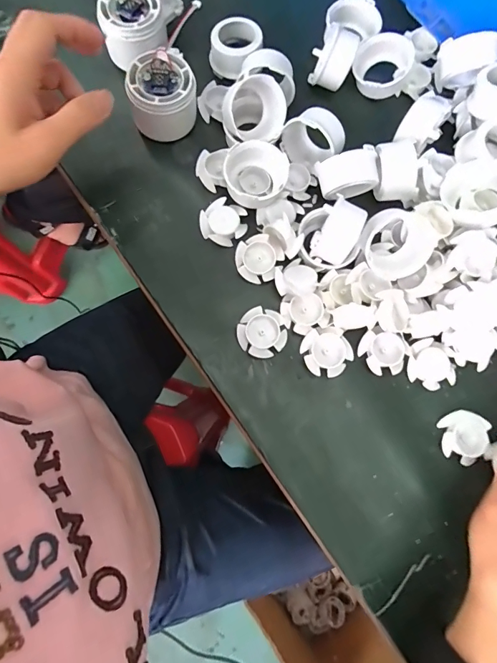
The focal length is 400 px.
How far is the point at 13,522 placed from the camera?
8.03 inches

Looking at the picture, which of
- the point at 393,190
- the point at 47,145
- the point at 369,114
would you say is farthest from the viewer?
the point at 369,114

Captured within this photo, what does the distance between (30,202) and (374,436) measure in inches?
28.29

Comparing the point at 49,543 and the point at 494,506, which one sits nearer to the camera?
the point at 49,543

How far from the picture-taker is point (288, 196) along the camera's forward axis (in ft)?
1.158

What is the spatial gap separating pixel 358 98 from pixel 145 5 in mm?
219

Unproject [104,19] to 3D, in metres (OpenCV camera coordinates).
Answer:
(-0.125, -0.273, 0.317)

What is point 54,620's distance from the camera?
0.199 metres

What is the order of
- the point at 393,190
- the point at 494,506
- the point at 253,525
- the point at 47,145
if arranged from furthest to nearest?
1. the point at 253,525
2. the point at 393,190
3. the point at 494,506
4. the point at 47,145

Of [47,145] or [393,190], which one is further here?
[393,190]

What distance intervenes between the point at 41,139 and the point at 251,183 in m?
0.183

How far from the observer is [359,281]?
330mm

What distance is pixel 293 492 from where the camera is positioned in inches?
12.88

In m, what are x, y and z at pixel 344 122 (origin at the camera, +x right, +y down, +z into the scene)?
(0.103, -0.226, 0.408)

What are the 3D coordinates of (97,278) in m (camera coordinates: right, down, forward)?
(-0.429, -0.160, 1.111)

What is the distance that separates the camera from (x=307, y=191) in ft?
1.180

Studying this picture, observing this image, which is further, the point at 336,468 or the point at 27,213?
the point at 27,213

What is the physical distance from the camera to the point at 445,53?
0.347 meters

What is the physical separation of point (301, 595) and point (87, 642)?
2.900ft

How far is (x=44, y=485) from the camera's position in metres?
0.229

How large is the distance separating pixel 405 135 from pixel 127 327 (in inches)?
16.01

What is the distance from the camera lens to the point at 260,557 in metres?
0.517

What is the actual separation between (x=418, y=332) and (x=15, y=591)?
31.1 centimetres
